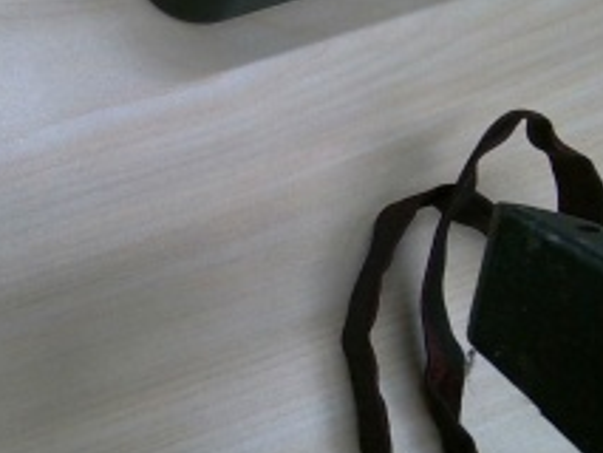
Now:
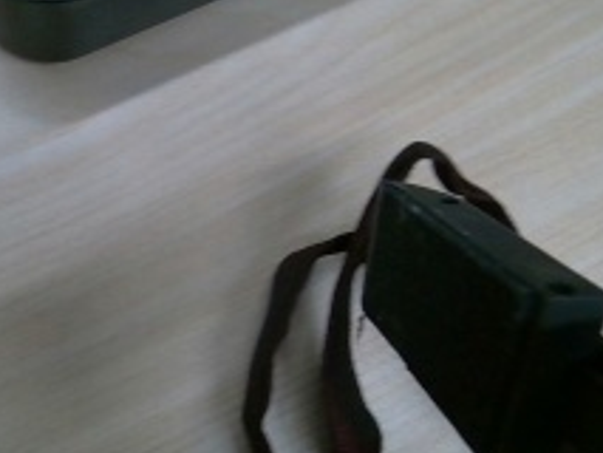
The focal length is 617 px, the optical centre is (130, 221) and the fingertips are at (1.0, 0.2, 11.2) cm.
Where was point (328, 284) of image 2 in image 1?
[422, 234]
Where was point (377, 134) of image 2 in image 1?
[470, 113]
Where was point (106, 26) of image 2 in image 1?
out of view
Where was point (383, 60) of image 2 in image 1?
[478, 52]
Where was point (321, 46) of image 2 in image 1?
[425, 35]
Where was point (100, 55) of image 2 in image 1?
[237, 22]
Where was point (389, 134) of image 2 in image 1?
[480, 114]
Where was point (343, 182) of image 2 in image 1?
[440, 149]
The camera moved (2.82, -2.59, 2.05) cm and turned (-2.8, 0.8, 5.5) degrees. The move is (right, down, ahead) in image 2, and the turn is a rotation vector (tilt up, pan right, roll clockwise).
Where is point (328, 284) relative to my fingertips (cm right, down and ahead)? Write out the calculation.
In image 1: (422, 234)
Lens distortion: small
Without the rotation = (422, 234) rotated by (2.8, -0.8, -5.5) degrees = (410, 176)
Disparity in y = 176 - 284 = -108 px
Pixels from centre = 176 - 221 = -45 px
Depth = (focal length * move down - pixels from centre * move ahead) / disparity = (617 * (-2.59) - (-45) * 2.05) / (-108) = (-1598.03 - (-92.25)) / (-108) = -1505.78 / (-108) = 13.9 cm
Right of the camera = (x - centre x) * depth / focal length = (328 - 130) * 13.9 / 617 = 4.5 cm
Down from the camera = (y - centre y) * depth / focal length = (284 - 221) * 13.9 / 617 = 1.4 cm
Offset = (right, down, depth) - fingertips = (4.5, 1.4, 13.9) - (1.0, 0.2, 11.2) = (3.5, 1.2, 2.7) cm
Is that point where the fingertips would close? no
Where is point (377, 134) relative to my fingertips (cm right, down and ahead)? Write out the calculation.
In image 1: (470, 113)
Lens distortion: small
Without the rotation = (470, 113) rotated by (2.8, -0.8, -5.5) degrees = (449, 51)
Disparity in y = 51 - 134 = -83 px
Pixels from centre = 51 - 221 = -170 px
Depth = (focal length * move down - pixels from centre * move ahead) / disparity = (617 * (-2.59) - (-170) * 2.05) / (-83) = (-1598.03 - (-348.5)) / (-83) = -1249.53 / (-83) = 15.1 cm
Right of the camera = (x - centre x) * depth / focal length = (377 - 130) * 15.1 / 617 = 6.0 cm
Down from the camera = (y - centre y) * depth / focal length = (134 - 221) * 15.1 / 617 = -2.1 cm
Offset = (right, down, depth) - fingertips = (6.0, -2.1, 15.1) - (1.0, 0.2, 11.2) = (5.0, -2.3, 3.9) cm
Is that point where the fingertips would close? no
